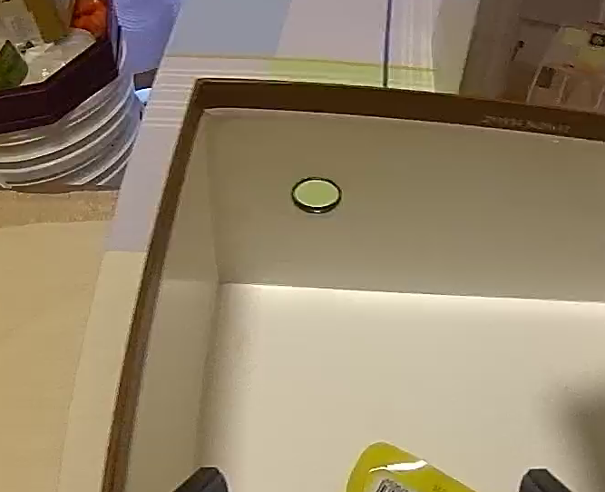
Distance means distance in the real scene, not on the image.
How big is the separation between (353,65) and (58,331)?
39.0cm

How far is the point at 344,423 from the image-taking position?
0.276 metres

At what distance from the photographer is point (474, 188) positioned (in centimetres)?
26.6

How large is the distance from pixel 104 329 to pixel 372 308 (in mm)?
126

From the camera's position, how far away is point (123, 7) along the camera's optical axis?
4.709ft

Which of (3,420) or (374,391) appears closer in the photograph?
(374,391)

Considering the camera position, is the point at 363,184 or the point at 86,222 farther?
the point at 86,222

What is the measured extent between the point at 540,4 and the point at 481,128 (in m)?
0.108

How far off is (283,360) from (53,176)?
722mm

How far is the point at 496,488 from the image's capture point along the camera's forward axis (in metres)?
0.257

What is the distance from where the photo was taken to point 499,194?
0.875 feet

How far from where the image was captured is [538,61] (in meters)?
0.328

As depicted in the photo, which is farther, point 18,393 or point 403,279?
point 18,393

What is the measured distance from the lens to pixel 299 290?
1.046ft

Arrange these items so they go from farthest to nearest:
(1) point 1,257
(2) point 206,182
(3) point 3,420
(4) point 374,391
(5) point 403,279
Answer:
(1) point 1,257
(3) point 3,420
(5) point 403,279
(4) point 374,391
(2) point 206,182

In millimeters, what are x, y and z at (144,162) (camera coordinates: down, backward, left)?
(-48, -375, 89)

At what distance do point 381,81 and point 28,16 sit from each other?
58.8 centimetres

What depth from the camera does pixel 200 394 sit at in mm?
281

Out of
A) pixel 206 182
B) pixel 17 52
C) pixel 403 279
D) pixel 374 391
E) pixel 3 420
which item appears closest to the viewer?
pixel 206 182

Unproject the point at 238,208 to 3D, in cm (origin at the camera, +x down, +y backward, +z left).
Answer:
(-1.6, -28.1, 2.7)

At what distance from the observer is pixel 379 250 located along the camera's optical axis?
298mm

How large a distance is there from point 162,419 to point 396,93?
137 mm

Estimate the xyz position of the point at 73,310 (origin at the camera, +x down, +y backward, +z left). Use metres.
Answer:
(0.061, -0.651, 0.230)
